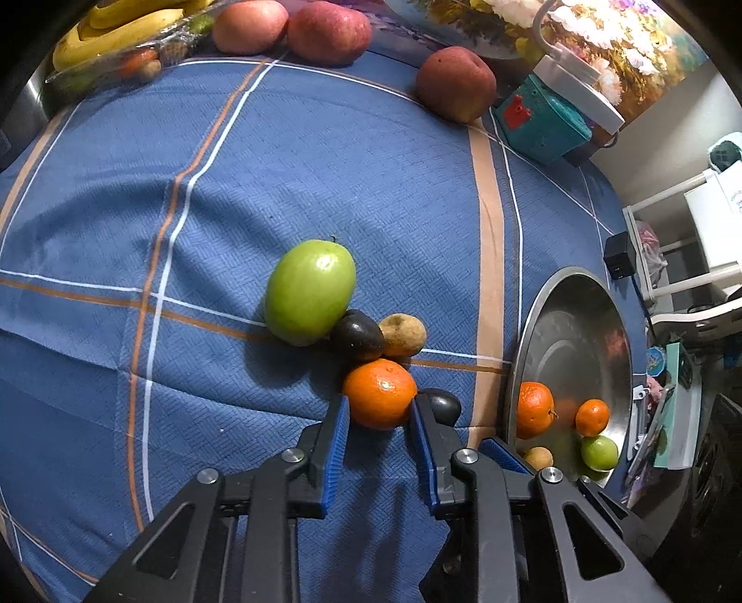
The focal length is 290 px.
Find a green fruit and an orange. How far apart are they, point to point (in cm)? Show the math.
Green fruit: at (313, 281), depth ≈ 11.7 cm
Orange: at (380, 390), depth ≈ 12.6 cm
Difference in the image plane ≈ 5.5 cm
Depth difference = 12.6 − 11.7 = 0.9 cm
Distance = √(difference in the image plane² + depth difference²) = √(5.5² + 0.9²) = 5.6 cm
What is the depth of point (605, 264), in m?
0.290
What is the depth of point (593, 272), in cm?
26.7
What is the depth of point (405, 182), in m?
0.177
